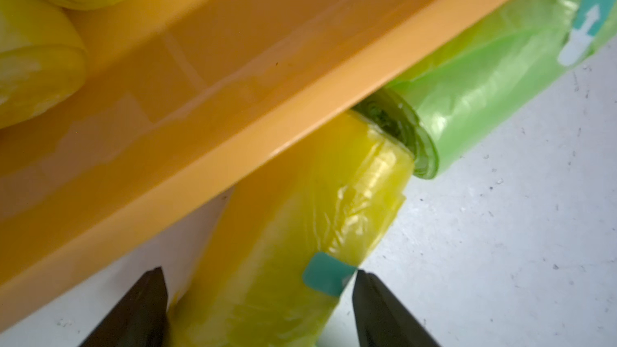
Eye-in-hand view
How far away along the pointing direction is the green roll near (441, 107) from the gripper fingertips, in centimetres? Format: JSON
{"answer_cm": 0.9}
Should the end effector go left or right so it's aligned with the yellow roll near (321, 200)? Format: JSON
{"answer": "right"}
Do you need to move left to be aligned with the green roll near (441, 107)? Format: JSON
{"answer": false}
